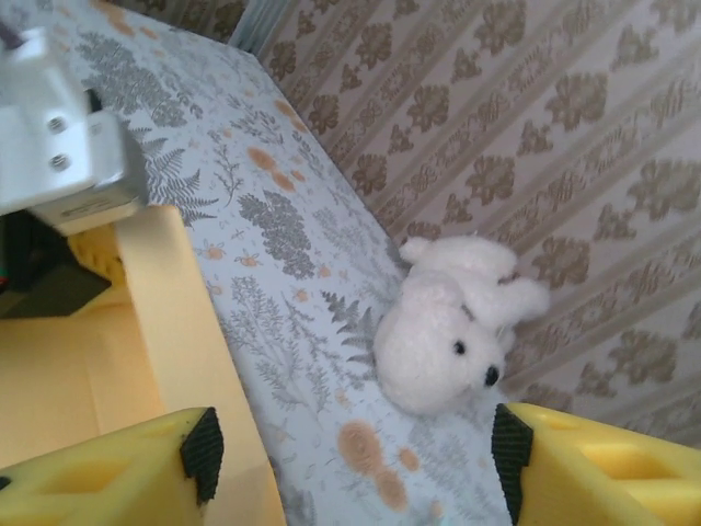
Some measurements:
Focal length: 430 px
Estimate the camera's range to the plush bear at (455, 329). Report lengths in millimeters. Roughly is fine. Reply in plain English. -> The plush bear at (455, 329) sits 392 mm from the camera.
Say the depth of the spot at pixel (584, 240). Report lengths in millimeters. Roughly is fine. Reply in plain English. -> Along the camera's viewing axis, the spot at pixel (584, 240) is 518 mm out.
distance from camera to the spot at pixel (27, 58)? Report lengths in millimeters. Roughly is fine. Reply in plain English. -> From the lens, the spot at pixel (27, 58) is about 154 mm away.
